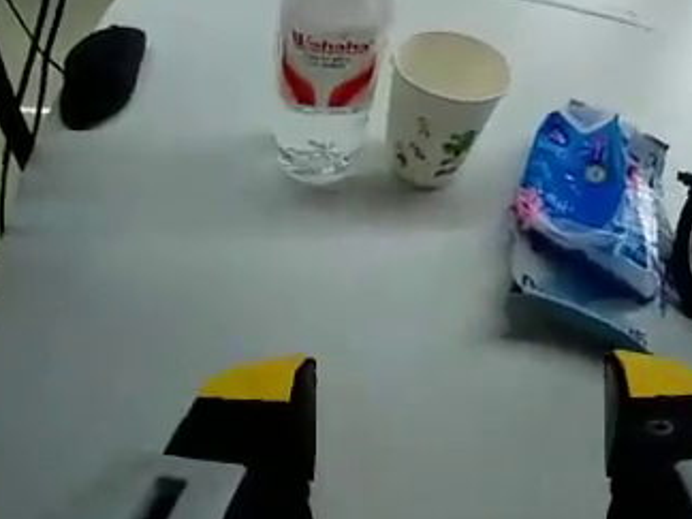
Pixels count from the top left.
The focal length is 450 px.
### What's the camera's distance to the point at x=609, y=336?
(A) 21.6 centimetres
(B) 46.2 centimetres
A

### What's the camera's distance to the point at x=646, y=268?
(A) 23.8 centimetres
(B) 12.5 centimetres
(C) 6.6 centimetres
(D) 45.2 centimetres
A

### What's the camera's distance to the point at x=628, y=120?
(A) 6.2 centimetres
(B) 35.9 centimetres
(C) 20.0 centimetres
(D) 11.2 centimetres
B

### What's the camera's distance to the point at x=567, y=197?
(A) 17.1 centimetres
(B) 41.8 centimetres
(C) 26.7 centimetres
C

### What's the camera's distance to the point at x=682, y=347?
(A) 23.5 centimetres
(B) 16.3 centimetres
A

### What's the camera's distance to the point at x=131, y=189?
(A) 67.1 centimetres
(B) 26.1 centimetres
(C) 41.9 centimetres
B

